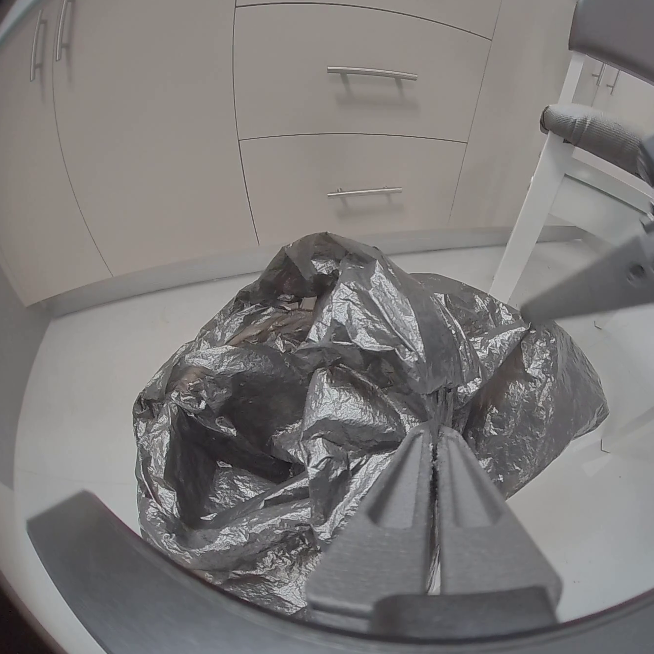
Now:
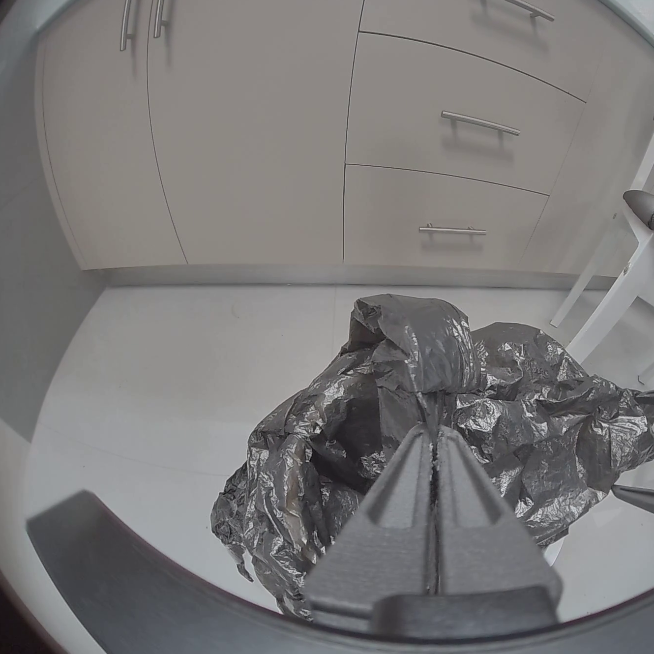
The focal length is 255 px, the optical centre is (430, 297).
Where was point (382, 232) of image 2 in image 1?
[291, 205]
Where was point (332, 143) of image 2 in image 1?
[222, 122]
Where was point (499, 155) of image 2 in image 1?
[401, 105]
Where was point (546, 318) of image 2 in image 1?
[488, 275]
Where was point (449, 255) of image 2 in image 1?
[369, 220]
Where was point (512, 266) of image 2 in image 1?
[442, 224]
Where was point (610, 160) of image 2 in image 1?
[530, 99]
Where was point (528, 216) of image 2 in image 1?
[448, 168]
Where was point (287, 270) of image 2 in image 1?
[209, 264]
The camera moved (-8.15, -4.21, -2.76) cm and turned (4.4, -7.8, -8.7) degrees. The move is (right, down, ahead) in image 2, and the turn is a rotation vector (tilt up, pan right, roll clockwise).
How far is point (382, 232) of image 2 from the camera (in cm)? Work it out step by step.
Same point in image 1: (291, 205)
Lens distortion: too large to triangulate
Estimated depth ≈ 52.4 cm
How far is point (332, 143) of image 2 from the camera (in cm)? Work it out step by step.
Same point in image 1: (222, 122)
Lens distortion: too large to triangulate
Estimated depth ≈ 38.0 cm
